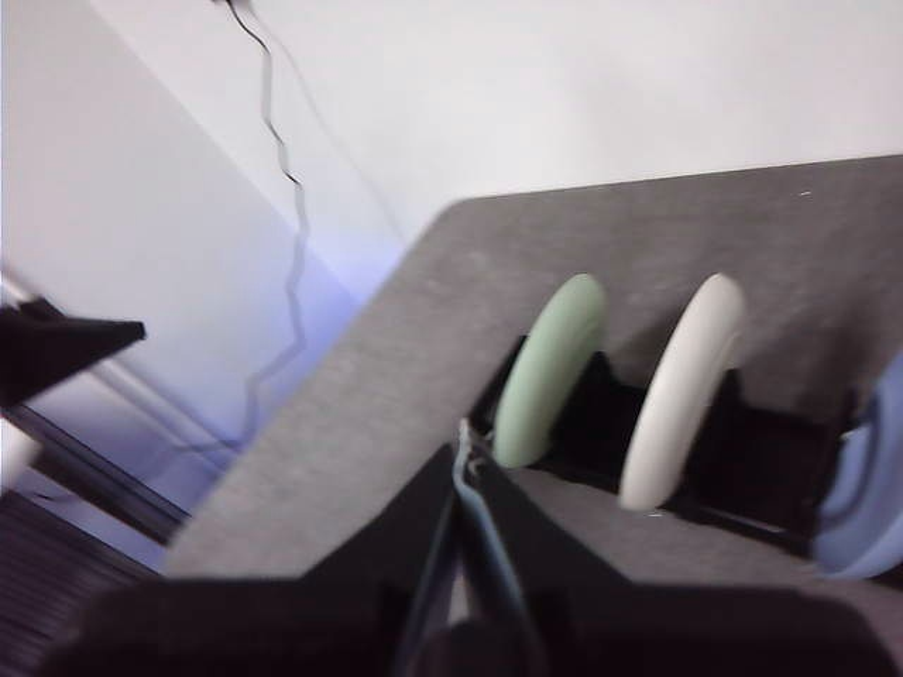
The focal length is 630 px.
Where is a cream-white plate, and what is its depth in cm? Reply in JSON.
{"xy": [683, 388], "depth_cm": 43.9}
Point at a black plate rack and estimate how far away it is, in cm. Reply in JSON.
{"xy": [748, 444], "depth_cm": 56.0}
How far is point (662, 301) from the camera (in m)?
0.74
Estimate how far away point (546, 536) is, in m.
0.09
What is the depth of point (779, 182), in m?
0.77
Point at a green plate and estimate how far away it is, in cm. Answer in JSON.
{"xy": [549, 368], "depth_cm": 55.1}
